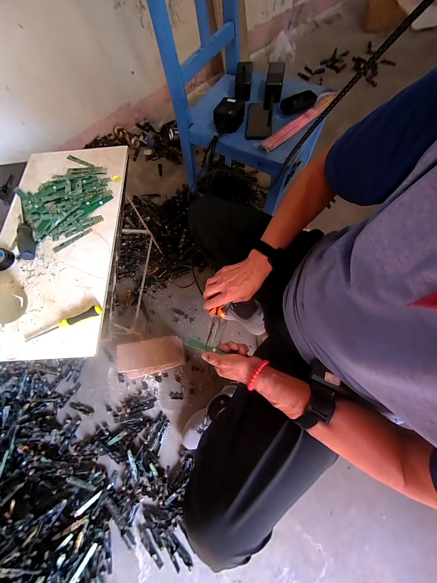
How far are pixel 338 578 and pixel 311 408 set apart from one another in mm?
705

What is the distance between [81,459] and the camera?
0.675m

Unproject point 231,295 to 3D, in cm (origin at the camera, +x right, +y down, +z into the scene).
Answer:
(2.7, 0.9, 40.7)

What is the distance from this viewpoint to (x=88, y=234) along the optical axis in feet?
1.593

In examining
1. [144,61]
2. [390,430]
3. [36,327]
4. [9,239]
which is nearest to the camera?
[390,430]

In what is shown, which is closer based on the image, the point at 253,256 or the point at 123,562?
the point at 253,256

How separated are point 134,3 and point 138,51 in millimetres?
130

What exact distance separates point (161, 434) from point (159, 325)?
0.387m

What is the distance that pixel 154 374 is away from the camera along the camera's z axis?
2.541 feet

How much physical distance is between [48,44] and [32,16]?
7.3 cm

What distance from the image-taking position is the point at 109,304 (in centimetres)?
43.4

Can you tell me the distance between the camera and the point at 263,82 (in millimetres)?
642

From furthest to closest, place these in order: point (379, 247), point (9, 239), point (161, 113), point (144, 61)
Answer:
1. point (161, 113)
2. point (144, 61)
3. point (9, 239)
4. point (379, 247)

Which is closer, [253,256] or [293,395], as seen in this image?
[293,395]

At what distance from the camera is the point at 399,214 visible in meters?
0.212

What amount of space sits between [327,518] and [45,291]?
1.002 meters

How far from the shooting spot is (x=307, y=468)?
30.2 centimetres

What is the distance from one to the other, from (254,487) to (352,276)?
0.317m

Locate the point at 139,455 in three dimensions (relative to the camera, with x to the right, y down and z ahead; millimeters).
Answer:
(-262, 543, 663)

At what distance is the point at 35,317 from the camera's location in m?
0.416

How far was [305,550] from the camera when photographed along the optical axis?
0.583 m

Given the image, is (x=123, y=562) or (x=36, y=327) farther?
(x=123, y=562)

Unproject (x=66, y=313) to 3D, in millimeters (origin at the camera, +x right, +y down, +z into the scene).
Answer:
(-314, 46, 415)
